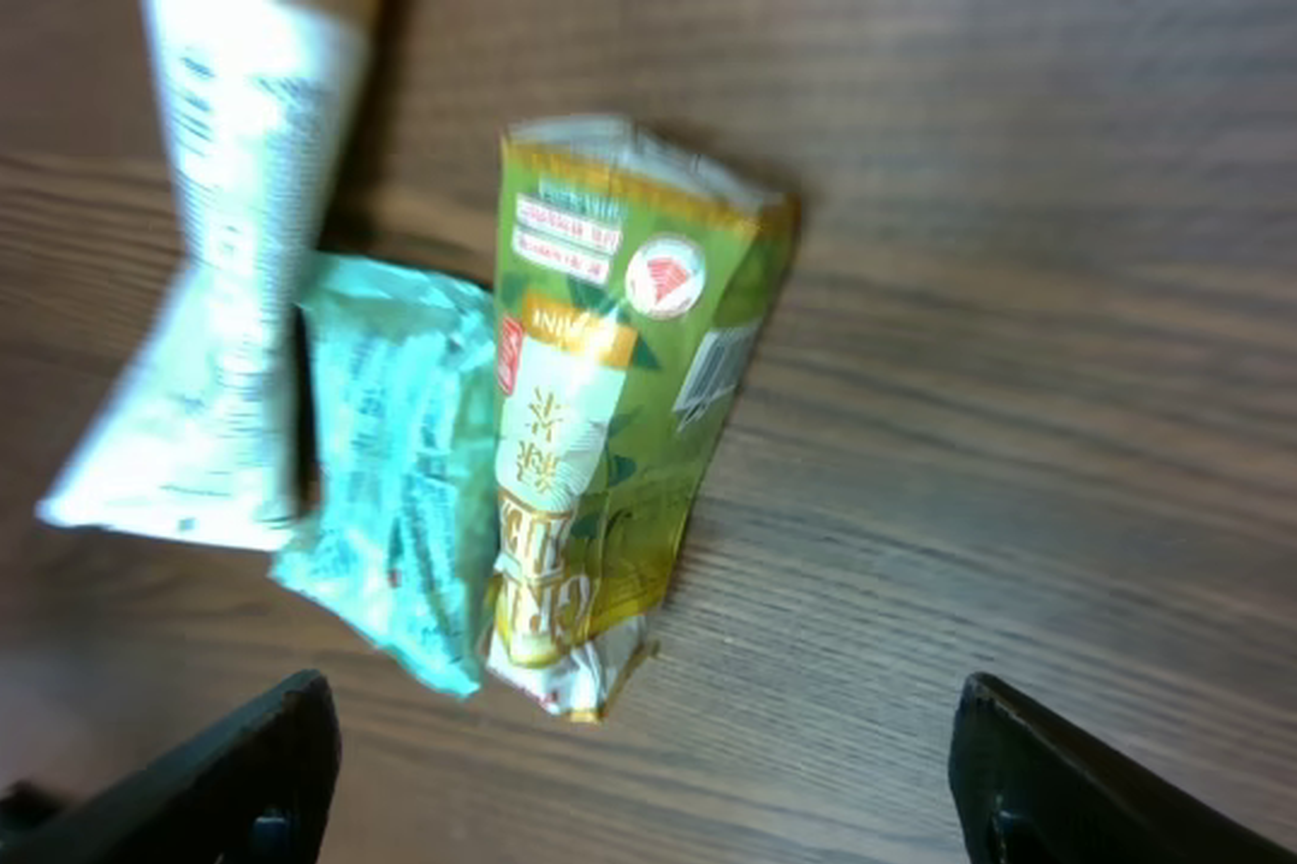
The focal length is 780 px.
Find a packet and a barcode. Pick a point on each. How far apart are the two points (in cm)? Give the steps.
Packet: at (643, 241), depth: about 14.5 cm
Barcode: at (725, 350), depth: about 16.3 cm
Gap across the image: about 2.5 cm
Depth gap = 16.3 - 14.5 = 1.8 cm
Straight-line distance = sqrt(gap across the image^2 + depth gap^2) = sqrt(2.5^2 + 1.8^2) = 3.1 cm
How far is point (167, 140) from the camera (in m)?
0.25
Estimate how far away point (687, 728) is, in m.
0.24
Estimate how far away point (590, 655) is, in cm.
18.8
